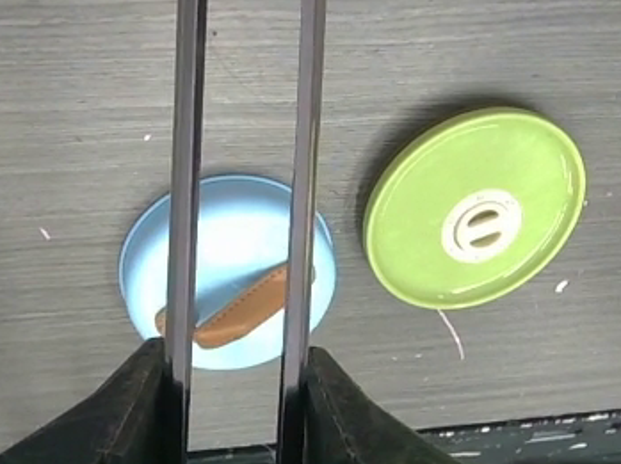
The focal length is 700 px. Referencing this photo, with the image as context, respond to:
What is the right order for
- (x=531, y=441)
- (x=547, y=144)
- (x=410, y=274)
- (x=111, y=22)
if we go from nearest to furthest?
(x=111, y=22) < (x=547, y=144) < (x=410, y=274) < (x=531, y=441)

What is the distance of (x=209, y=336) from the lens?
32.8 centimetres

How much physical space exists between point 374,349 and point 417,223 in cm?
9.6

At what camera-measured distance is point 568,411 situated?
49.8 centimetres

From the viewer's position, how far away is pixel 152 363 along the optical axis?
11.8cm

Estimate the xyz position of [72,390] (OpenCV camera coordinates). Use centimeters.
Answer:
(-13.5, 8.9, 37.9)

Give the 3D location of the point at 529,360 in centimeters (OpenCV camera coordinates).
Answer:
(13.9, 8.3, 45.8)

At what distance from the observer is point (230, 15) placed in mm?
291

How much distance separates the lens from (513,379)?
18.27 inches

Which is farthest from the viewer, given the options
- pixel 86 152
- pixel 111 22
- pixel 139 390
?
pixel 86 152

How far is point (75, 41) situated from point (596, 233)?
0.297m

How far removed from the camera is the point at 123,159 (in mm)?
313

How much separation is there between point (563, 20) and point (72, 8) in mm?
215

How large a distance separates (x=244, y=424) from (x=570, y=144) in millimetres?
243

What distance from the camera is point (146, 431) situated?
9.0cm

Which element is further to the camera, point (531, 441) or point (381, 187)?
point (531, 441)

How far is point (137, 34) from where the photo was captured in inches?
11.23

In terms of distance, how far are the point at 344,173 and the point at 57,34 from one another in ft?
0.478

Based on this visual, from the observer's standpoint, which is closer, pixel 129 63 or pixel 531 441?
pixel 129 63

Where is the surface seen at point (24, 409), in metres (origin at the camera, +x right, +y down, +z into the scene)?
(-0.163, 0.101, 0.379)

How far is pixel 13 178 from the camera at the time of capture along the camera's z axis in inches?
11.98

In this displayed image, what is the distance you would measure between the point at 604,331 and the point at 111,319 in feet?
1.009

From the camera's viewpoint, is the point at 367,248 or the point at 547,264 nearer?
the point at 367,248
